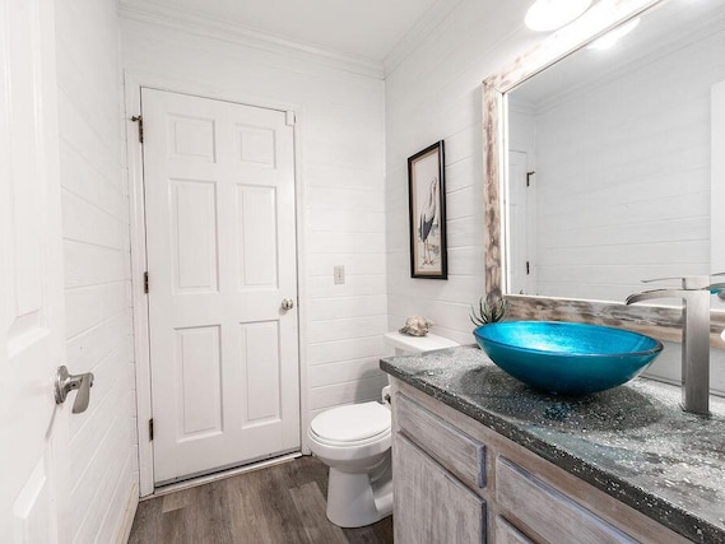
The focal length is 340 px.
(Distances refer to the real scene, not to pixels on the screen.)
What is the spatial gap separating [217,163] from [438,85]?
1271 mm

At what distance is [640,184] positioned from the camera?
1056 mm

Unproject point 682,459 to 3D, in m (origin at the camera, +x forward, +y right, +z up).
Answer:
(0.59, 0.54, -0.32)

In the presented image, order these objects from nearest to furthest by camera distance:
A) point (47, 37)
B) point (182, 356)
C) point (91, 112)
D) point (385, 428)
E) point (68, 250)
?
point (47, 37) → point (68, 250) → point (91, 112) → point (385, 428) → point (182, 356)

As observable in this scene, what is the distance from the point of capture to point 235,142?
75.2 inches

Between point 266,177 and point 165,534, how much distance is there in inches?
71.5

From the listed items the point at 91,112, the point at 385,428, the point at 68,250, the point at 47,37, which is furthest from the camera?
the point at 385,428

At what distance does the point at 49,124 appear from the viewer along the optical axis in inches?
24.4

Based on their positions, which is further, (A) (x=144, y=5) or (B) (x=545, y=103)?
(A) (x=144, y=5)

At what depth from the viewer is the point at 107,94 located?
57.4 inches

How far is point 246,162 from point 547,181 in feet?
5.02

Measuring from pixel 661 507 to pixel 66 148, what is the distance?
1539 millimetres

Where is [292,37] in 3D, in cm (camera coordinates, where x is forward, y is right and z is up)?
(198, -41, 137)

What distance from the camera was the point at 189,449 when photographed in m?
1.82

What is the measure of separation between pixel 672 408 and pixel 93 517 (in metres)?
1.71

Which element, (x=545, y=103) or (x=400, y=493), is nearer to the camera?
(x=400, y=493)

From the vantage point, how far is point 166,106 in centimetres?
176

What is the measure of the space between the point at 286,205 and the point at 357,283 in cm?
68

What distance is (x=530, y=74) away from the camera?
1315 millimetres

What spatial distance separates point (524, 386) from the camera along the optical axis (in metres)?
0.92

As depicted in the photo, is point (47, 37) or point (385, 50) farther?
point (385, 50)

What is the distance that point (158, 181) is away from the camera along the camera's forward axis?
5.72 feet

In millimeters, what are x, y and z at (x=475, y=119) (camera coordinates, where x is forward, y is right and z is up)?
(1594, 522, 708)
